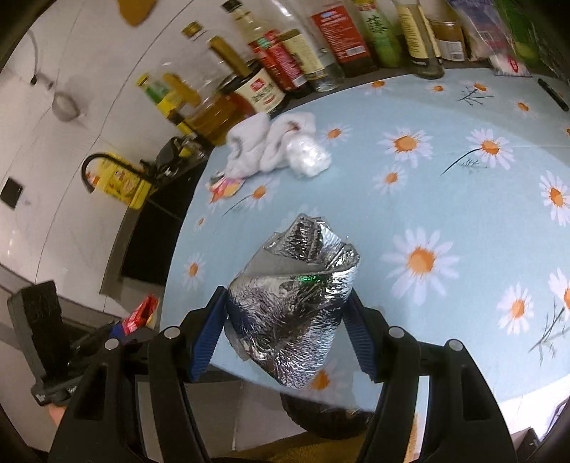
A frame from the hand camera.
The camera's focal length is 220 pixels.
> For this photo, is pixel (445,337) or the crumpled silver foil bag at (296,296) closer to the camera?
the crumpled silver foil bag at (296,296)
> Based on this photo, what's the distance between pixel (221,186) and the crumpled silver foil bag at (296,296) (centimeters)?
around 26.9 centimeters
> What's the range from the camera to pixel (319,275) (centimeters)?
around 8.8 centimeters
> What is the distance between the camera and pixel (424,235) (centimeters)?
around 16.0 centimeters
> Report the depth value at pixel (221,186). I need it in centimeters.
around 31.8 centimeters
> How far is it from pixel (267,56) over to pixel (434,206) (centimeters)?
around 35.4 centimeters
> farther from camera: pixel (225,388) or pixel (267,56)?
pixel (225,388)
> Need depth of pixel (434,206) from the camera. I need it in centimeters.
around 16.2 centimeters
